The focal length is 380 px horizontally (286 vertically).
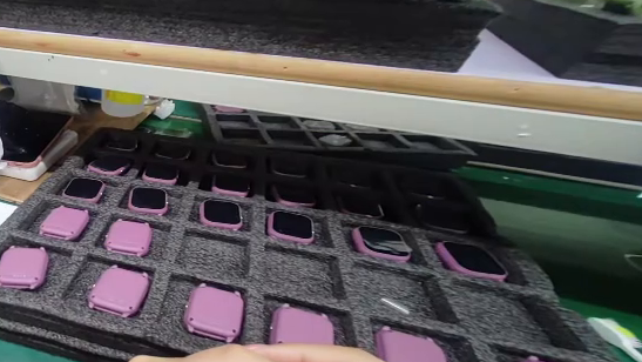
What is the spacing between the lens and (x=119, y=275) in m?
0.250

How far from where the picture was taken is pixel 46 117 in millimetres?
424

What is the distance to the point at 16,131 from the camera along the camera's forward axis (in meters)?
0.368

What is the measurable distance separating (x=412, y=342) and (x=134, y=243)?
0.203 meters

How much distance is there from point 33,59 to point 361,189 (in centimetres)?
37.6

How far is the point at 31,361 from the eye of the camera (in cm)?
21.8

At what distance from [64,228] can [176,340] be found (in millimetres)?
152

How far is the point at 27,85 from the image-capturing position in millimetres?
514

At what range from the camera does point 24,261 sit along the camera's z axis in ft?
0.730

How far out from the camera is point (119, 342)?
8.60 inches

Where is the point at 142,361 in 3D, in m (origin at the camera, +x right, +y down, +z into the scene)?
(-0.070, 0.113, 0.158)

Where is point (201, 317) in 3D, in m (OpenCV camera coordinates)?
(-0.066, 0.121, 0.249)

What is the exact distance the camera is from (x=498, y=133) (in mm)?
339

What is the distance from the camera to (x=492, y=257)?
1.456ft

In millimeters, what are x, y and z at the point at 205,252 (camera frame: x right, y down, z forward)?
(-84, 80, 328)

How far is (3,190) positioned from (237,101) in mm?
312
